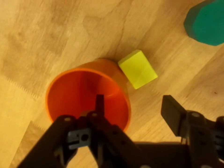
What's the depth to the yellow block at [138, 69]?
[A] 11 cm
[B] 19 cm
[B]
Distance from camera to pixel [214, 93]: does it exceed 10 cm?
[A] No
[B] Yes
[B]
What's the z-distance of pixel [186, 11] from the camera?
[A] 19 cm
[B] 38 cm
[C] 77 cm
[A]
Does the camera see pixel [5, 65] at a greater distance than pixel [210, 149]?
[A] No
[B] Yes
[B]
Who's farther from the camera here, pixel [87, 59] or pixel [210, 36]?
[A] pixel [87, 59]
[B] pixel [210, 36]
[A]
